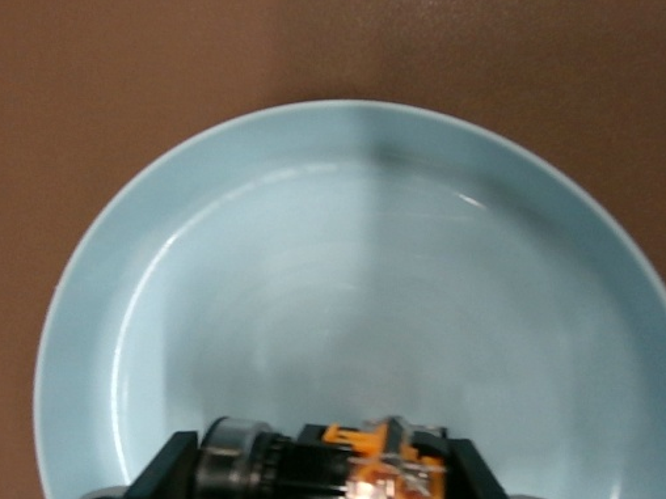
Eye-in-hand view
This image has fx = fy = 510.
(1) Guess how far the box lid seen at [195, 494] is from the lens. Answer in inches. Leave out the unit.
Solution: Not in the image
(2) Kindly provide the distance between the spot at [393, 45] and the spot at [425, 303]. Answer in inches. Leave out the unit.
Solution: 3.0
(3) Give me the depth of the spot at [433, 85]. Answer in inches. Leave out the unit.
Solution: 5.8
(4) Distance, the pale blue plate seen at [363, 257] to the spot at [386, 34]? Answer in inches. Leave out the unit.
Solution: 2.6
